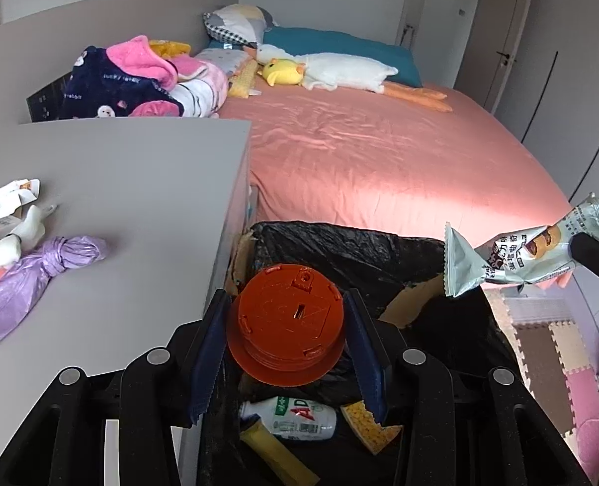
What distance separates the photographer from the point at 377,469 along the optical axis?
0.357 metres

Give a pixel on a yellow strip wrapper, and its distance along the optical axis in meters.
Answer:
[280, 463], 0.348 meters

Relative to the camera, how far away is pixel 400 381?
0.072 m

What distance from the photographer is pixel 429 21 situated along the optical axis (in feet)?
9.942

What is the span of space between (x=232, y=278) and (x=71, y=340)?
0.206 m

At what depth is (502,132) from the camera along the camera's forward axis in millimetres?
1448

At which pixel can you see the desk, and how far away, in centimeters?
(114,192), 28.2 centimeters

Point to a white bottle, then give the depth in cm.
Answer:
(293, 418), 39.3 cm

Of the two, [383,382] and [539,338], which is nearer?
[383,382]

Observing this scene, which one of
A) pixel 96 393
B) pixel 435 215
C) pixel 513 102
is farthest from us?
pixel 513 102

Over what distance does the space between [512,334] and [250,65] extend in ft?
6.012

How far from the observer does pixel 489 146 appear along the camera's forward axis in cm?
125.1

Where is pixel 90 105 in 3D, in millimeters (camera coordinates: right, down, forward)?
(-432, -280, 480)

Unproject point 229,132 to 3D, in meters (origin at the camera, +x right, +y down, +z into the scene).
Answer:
(-0.095, -0.151, 0.394)

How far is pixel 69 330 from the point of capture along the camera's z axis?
17.6 cm

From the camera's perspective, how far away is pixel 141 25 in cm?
76.9

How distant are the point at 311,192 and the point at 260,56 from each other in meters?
1.058

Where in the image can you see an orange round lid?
(290,326)

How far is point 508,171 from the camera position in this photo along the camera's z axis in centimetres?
110.6

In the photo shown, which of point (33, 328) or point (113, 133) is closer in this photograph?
point (33, 328)

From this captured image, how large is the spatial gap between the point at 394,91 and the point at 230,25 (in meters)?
1.018

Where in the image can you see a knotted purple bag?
(24, 282)

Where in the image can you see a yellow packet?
(370, 426)
